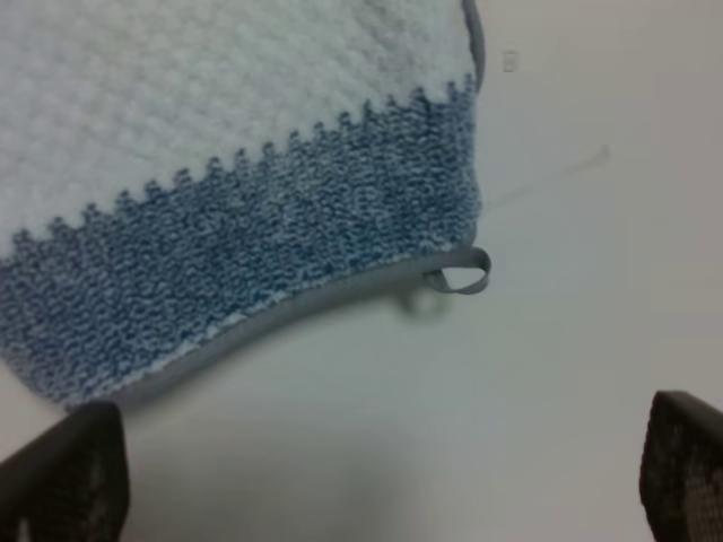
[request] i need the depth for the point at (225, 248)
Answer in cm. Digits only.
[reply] 20.6
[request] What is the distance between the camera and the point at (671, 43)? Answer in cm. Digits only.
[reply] 27.1
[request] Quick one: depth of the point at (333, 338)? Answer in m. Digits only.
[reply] 0.254
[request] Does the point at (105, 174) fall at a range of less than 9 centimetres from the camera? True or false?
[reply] false
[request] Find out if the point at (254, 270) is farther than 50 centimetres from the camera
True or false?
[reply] false
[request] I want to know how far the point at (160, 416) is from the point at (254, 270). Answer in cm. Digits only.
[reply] 6.7
